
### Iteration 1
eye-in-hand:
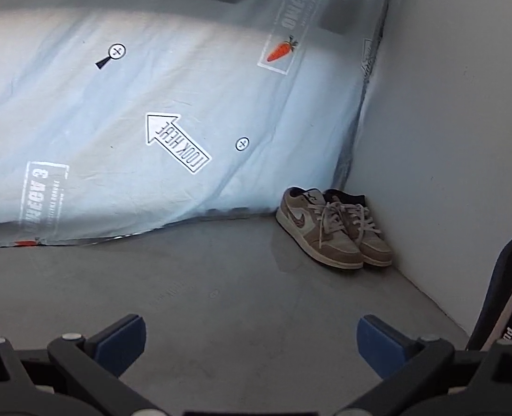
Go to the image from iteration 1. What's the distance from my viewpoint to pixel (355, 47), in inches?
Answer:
27.7 in
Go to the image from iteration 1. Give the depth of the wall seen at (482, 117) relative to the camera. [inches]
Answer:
21.2 in

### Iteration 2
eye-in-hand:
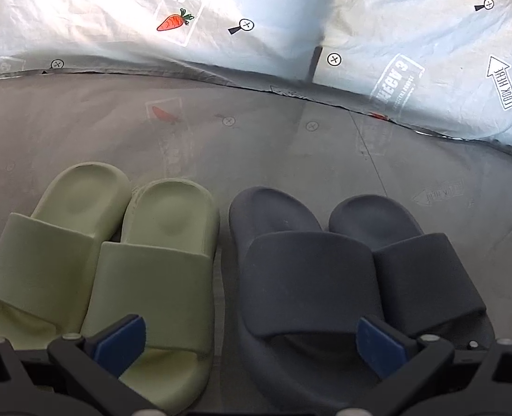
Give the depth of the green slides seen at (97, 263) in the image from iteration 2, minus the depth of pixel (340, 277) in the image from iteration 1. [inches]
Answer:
-15.8 in
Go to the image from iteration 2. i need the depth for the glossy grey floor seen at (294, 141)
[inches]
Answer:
22.0 in

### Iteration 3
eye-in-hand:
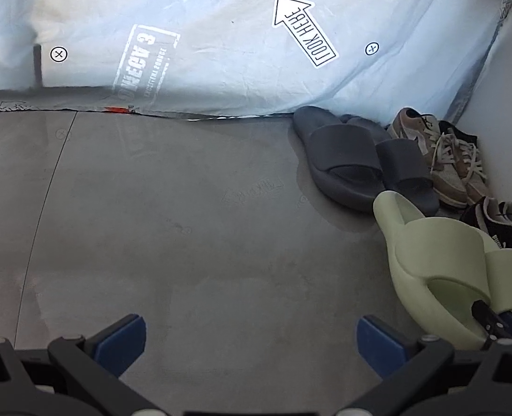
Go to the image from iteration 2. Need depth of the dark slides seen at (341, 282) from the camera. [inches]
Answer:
9.9 in
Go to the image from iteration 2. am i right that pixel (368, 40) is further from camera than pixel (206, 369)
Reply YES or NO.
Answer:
YES
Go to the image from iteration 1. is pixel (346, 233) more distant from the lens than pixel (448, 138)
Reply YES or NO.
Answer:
YES
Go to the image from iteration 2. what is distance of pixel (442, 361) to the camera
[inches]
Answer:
2.9 in
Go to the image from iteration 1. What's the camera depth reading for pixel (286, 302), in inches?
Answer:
22.3 in
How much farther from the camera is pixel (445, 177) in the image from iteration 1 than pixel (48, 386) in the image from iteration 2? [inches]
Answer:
21.6 in
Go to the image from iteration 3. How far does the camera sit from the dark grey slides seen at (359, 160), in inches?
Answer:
20.0 in
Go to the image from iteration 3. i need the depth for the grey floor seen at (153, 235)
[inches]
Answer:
15.3 in
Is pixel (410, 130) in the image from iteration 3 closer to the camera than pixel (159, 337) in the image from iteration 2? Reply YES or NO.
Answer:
NO
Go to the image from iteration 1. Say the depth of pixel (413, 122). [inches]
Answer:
27.0 in
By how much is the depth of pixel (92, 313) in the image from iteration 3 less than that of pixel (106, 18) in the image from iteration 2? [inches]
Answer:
11.1 in
